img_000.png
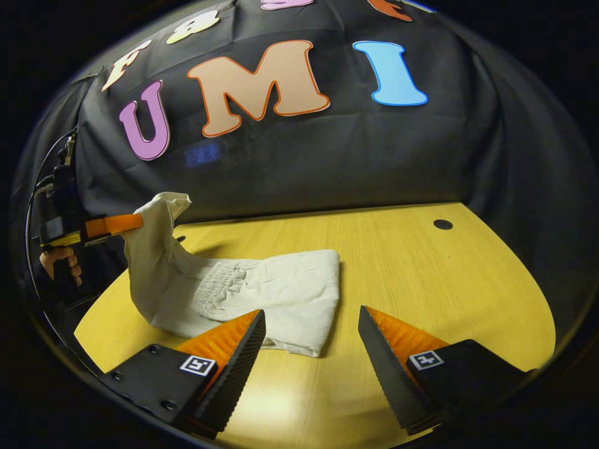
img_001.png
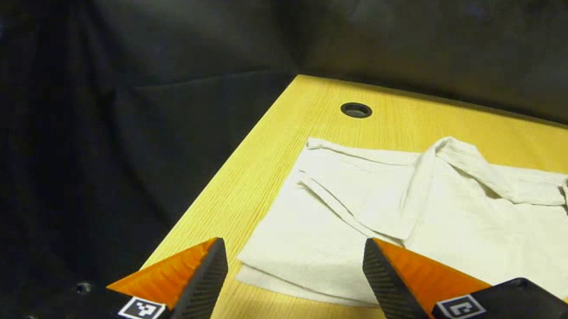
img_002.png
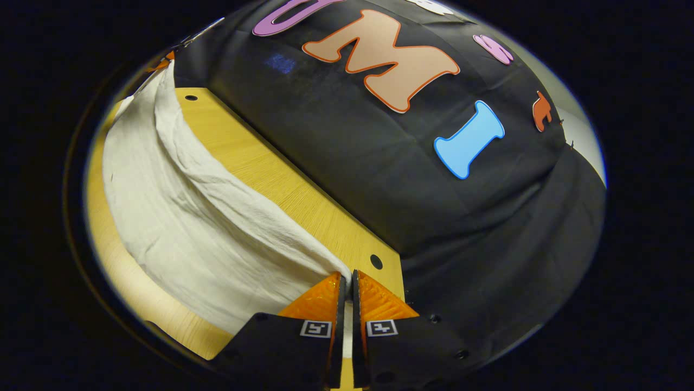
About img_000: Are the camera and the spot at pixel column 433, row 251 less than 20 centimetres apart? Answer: no
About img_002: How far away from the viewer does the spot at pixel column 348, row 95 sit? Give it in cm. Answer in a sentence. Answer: I'd estimate 33.9 centimetres.
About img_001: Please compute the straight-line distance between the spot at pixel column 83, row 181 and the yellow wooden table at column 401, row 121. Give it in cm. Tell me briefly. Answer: Roughly 68.0 centimetres.
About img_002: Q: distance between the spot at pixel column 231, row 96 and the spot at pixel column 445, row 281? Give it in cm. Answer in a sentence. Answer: The distance is about 115.6 centimetres.
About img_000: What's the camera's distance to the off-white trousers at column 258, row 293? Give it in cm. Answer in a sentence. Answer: I'd say 33.8 centimetres.
